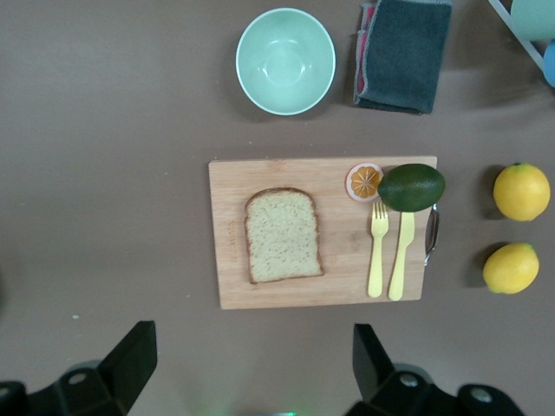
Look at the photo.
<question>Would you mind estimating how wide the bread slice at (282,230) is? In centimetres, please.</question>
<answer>I'd estimate 10.7cm.</answer>
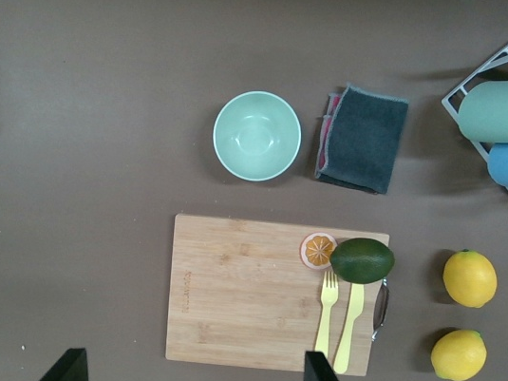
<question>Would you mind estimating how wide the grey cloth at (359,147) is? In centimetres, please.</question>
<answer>I'd estimate 10.6cm.</answer>
